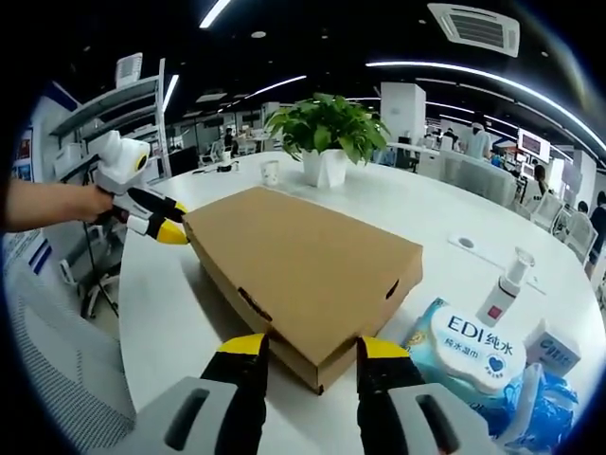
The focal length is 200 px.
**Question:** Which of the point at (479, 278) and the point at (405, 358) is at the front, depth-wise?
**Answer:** Of the point at (479, 278) and the point at (405, 358), the shallower in depth is the point at (405, 358).

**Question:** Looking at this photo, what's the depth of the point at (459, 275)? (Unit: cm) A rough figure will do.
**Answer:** The picture puts the point at (459, 275) at a depth of 27 centimetres.

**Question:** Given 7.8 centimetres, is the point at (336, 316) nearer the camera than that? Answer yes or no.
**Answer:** No.

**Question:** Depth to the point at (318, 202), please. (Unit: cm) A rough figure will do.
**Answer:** The camera depth at the point at (318, 202) is 52 centimetres.

